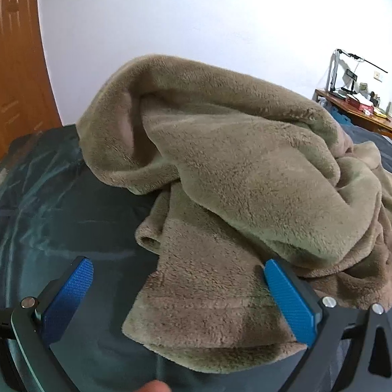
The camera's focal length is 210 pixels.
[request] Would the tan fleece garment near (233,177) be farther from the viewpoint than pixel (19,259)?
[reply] no
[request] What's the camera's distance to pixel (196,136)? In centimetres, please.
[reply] 16.6 cm
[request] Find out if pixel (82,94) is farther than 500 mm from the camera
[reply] yes
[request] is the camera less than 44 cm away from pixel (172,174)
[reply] yes
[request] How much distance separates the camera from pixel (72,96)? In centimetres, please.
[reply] 109.0 cm
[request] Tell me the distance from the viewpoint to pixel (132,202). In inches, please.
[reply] 9.8 in
